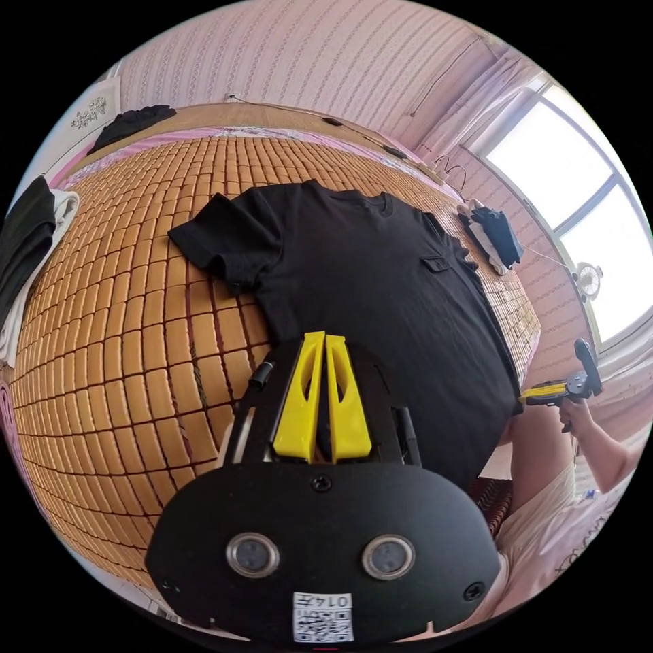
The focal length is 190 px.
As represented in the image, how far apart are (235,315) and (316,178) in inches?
12.67

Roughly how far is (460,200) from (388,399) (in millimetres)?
1321

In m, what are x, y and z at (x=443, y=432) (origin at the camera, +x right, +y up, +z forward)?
(0.136, -0.117, 0.186)

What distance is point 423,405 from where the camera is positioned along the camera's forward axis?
189 millimetres

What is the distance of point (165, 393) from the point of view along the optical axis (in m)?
0.108

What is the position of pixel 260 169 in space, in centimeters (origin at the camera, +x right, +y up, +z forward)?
(-12.3, 29.7, 25.4)

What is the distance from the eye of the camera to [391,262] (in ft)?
0.844

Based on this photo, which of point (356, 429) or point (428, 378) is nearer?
point (356, 429)

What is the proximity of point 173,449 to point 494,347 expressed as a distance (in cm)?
49.2

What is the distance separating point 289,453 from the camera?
59 mm

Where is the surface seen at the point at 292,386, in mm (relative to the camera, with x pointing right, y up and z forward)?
(-16, -23, 84)

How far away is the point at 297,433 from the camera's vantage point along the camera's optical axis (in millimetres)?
65

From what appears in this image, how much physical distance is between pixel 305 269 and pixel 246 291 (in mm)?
66

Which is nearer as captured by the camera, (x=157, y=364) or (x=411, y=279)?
(x=157, y=364)

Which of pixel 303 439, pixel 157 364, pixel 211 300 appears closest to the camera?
pixel 303 439

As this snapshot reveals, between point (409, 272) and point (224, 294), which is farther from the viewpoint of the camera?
point (409, 272)

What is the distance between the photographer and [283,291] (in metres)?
0.176

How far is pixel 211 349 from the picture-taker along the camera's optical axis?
0.134 metres

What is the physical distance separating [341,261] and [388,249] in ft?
0.321

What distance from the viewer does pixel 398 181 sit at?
46.6 centimetres

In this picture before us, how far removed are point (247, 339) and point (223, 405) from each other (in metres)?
0.056

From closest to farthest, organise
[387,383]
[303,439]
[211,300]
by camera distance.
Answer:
[303,439] → [387,383] → [211,300]

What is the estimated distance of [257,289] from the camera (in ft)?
0.548
